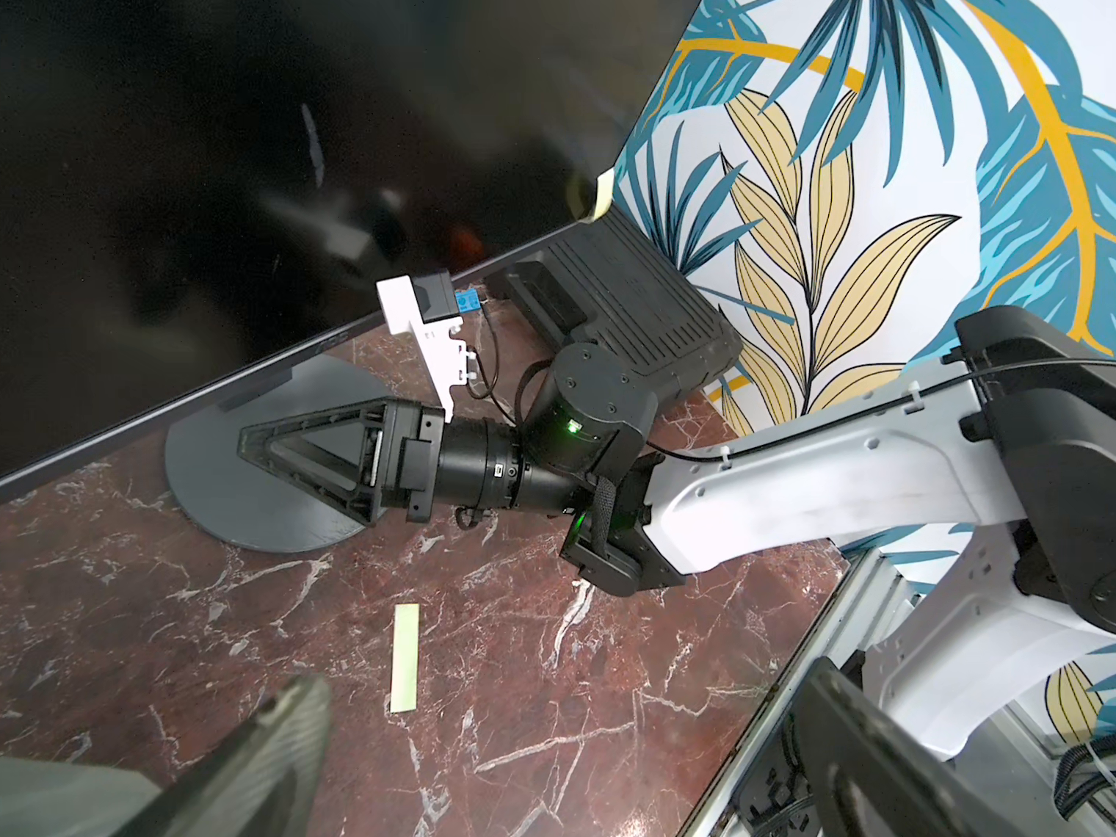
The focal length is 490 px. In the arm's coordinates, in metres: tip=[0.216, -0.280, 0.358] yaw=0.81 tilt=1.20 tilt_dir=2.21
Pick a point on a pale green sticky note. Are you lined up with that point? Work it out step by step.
Pale green sticky note: pixel (405, 612)
Going straight down, the gripper lands at: (362, 804)
Offset right in the picture ≈ 0.005 m
Offset up in the picture ≈ 0.124 m
Picture right, in the arm's axes = (cos(yaw), sin(yaw)) = (cos(0.81), sin(0.81)) = (0.689, 0.724)
Picture up, in the arm's axes = (-sin(yaw), cos(yaw)) = (-0.724, 0.689)
Move = offset right × picture right + offset up × picture up = 0.005 × (0.689, 0.724) + 0.124 × (-0.724, 0.689) = (-0.086, 0.089) m
Goal = tip + move = (0.216, -0.280) + (-0.086, 0.089) = (0.130, -0.191) m
Length of the move = √((-0.086)² + 0.089²) = 0.124 m
Lined up (within 0.02 m)? 0.124 ≥ 0.02, so no
